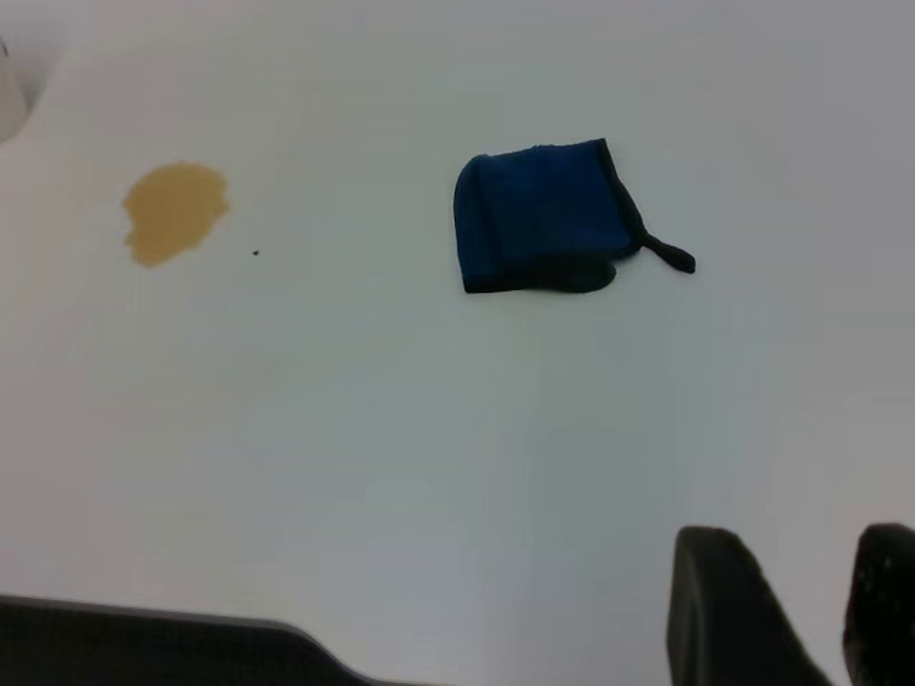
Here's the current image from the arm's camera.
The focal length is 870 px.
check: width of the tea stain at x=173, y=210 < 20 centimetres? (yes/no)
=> yes
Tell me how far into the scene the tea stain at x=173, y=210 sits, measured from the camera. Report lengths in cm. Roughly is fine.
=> ~62 centimetres
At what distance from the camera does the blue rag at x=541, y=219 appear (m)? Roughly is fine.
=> ~0.60 metres
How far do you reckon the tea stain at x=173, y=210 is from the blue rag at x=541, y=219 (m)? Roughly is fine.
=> ~0.26 metres
